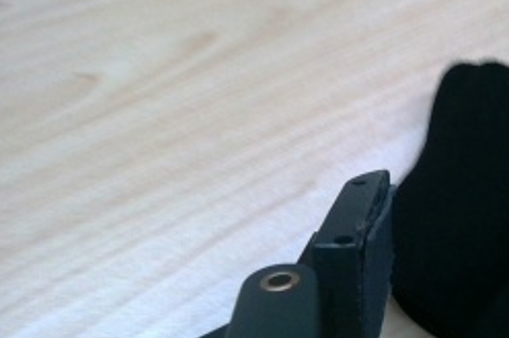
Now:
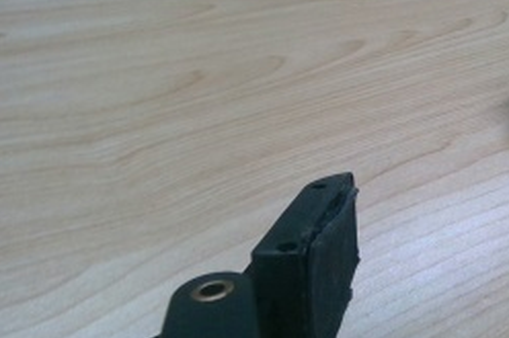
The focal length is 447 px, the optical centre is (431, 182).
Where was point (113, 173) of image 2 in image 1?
out of view
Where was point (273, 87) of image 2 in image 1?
[73, 124]
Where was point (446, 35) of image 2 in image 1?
[333, 9]
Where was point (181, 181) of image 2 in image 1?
out of view
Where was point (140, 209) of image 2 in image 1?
out of view
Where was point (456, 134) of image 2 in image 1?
[326, 166]
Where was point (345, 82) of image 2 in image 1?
[179, 104]
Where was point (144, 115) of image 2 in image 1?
out of view
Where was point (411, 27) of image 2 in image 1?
[286, 3]
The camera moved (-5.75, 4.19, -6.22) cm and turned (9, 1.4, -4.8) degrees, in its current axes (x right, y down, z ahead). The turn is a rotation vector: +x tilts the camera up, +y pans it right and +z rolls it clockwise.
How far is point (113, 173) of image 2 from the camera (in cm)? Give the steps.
Match in image 1: out of view, so can't triangulate
Depth ≈ 17.9 cm
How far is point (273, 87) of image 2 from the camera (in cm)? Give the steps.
Match in image 1: (73, 124)
Lens distortion: small
Without the rotation = (73, 124) rotated by (-9, -1.4, 4.8) degrees = (63, 164)
Shift in x = 63 - 273 = -210 px
Pixels from centre = 63 - 431 = -368 px
Depth = (focal length * move right - pixels from centre * move ahead) / shift = (447 * (-5.75) - (-368) * (-6.22)) / (-210) = (-2570.25 - 2288.96) / (-210) = -4859.21 / (-210) = 23.1 cm
